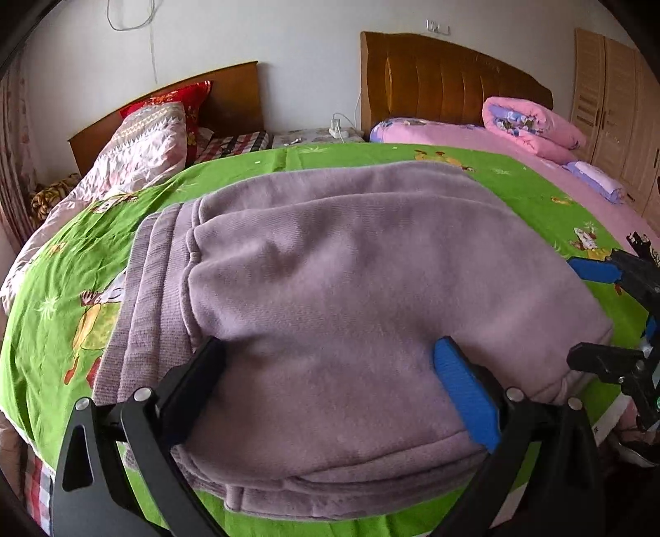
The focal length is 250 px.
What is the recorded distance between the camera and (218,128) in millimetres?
1302

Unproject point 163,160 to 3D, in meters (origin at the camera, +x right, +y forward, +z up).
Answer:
(-0.670, 0.814, 0.463)

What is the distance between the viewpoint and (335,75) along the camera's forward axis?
4.065 feet

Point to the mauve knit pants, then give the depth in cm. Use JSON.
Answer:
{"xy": [338, 289], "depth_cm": 11.9}

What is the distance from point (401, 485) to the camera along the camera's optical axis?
0.069m

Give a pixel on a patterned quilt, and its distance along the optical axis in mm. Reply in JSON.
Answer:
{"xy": [140, 153], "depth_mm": 846}

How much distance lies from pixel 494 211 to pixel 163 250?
245mm

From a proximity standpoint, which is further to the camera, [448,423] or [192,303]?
[192,303]

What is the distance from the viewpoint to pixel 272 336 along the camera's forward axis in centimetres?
10.5

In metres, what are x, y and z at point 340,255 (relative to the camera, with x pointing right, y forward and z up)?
(0.007, 0.131, 0.009)

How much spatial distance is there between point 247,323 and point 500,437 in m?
0.105

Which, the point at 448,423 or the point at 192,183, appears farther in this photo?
the point at 192,183

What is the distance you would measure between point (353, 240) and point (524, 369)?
0.117 metres

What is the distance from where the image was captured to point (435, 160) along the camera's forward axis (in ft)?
1.381

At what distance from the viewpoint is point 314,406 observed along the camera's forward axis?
8.6 centimetres

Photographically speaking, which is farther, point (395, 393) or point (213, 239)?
point (213, 239)

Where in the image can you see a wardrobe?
(618,103)

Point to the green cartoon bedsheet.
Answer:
(62,289)

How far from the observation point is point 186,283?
0.384 feet

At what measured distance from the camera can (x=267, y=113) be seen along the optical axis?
1.342 metres

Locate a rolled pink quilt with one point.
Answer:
(532, 124)
